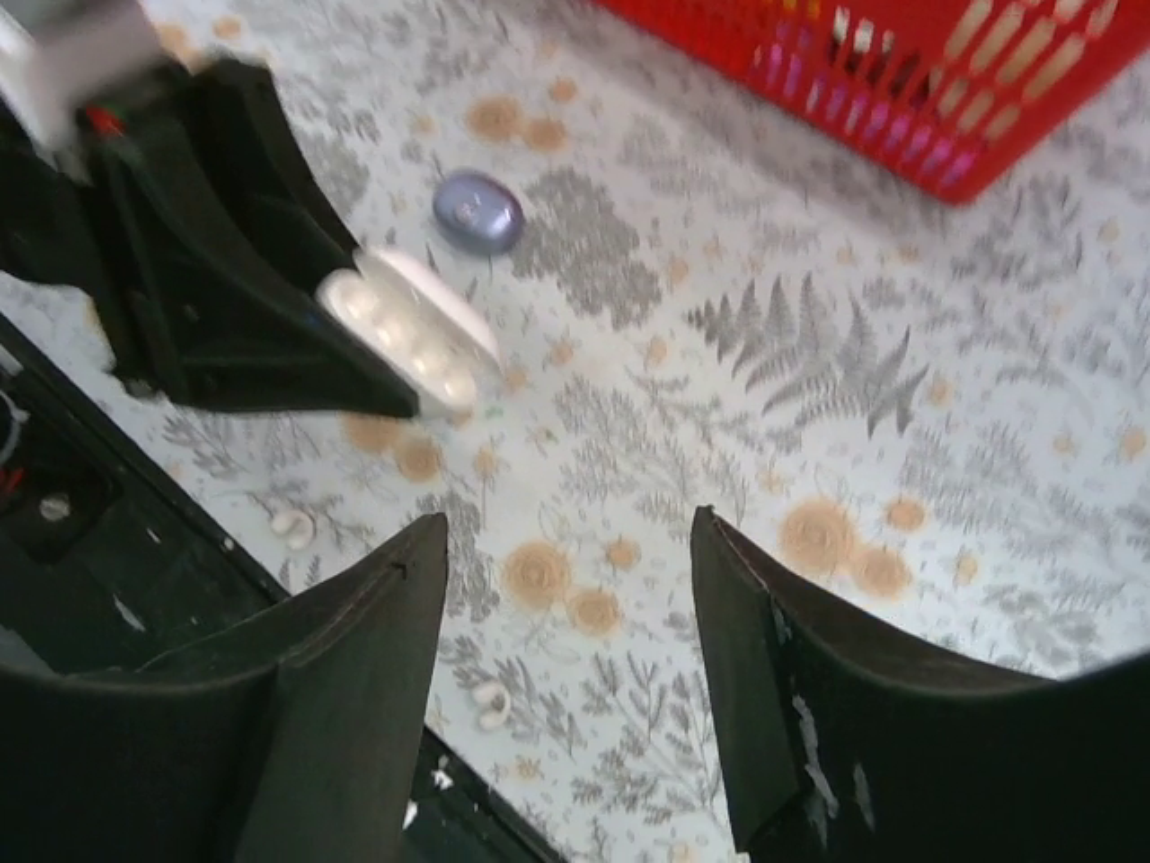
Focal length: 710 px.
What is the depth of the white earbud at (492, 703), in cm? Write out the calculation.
Physical span ≈ 2.6 cm
Endpoints: (488, 682), (498, 726)
Span in pixels = √((498 − 488)² + (726 − 682)²) = 45 px
Depth = focal length × physical span / span in pixels = 710 × 2.6 / 45 = 41.0 cm
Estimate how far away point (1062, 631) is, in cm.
40.6
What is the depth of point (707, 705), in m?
0.410
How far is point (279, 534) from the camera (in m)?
0.451
